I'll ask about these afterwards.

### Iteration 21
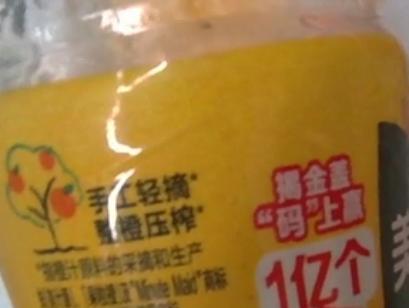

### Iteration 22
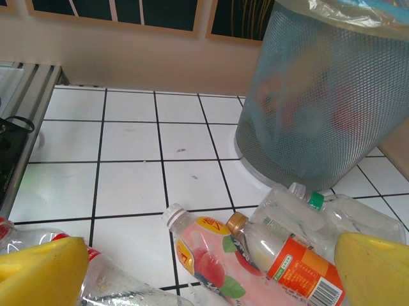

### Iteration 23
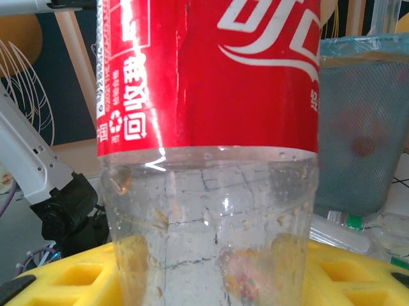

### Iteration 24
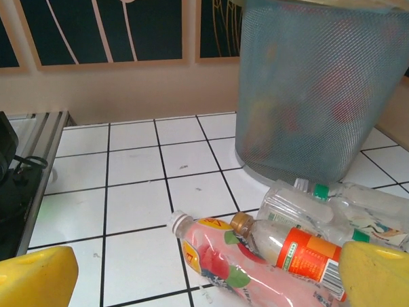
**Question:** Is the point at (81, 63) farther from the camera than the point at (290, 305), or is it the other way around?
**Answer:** The point at (81, 63).

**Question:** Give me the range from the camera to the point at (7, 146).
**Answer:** 33.7 cm.

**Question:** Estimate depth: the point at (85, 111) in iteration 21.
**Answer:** 5.7 cm.

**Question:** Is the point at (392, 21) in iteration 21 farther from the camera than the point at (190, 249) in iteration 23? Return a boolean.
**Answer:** True

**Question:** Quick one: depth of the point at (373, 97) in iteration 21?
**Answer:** 6.0 cm.

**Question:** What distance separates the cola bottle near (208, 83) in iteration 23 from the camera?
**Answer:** 5.4 cm.

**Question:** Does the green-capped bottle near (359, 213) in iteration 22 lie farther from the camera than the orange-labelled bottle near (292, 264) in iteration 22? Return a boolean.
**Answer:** True

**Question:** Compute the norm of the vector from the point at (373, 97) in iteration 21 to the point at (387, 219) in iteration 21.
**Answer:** 1.4 cm.

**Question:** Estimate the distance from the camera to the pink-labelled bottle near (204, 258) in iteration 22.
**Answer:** 26.8 cm.

